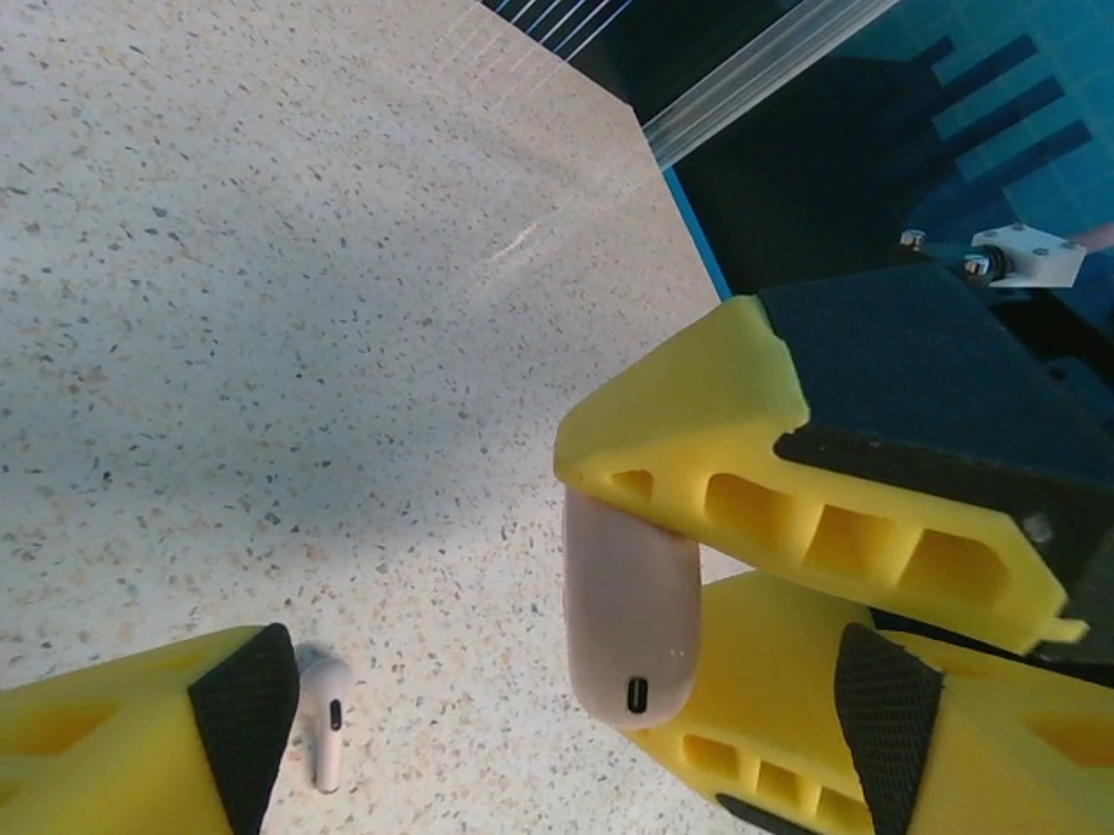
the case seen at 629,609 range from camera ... 0.098m.
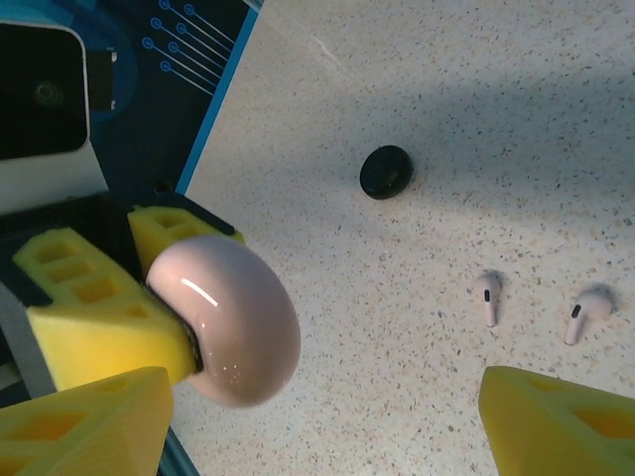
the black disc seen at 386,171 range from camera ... 0.331m.
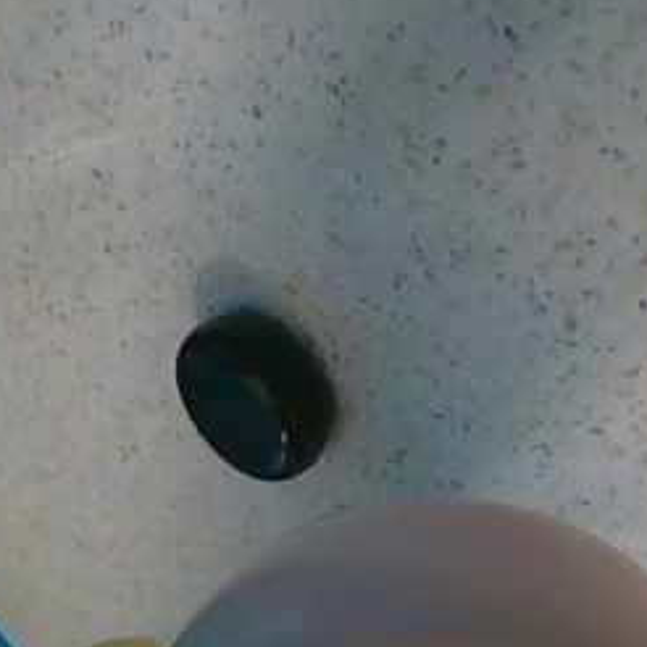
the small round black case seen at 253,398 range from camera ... 0.269m.
